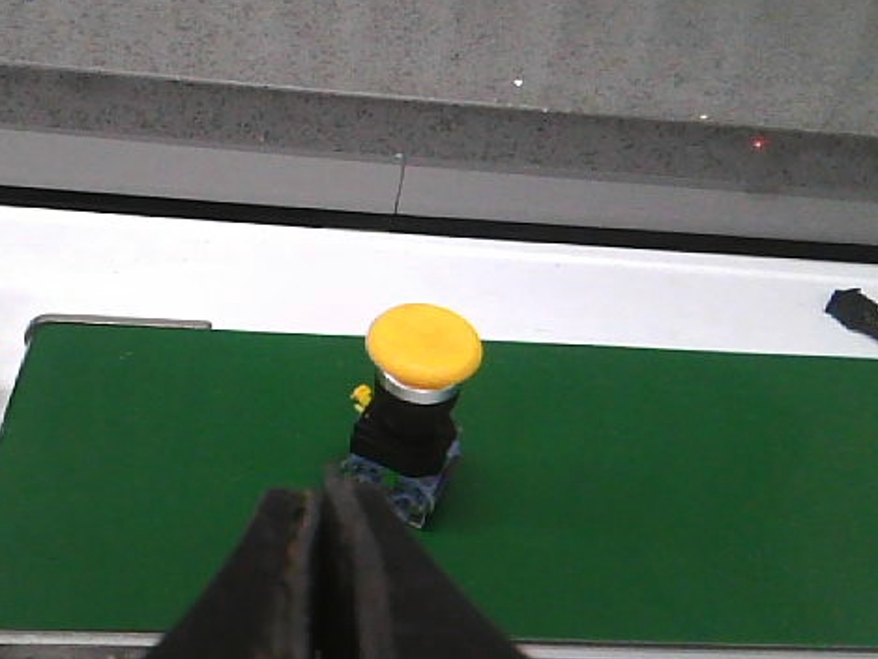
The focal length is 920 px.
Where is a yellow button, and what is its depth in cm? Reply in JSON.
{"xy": [424, 345], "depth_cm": 29.0}
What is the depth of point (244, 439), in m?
0.360
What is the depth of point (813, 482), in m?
0.367
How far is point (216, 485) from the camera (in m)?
0.341
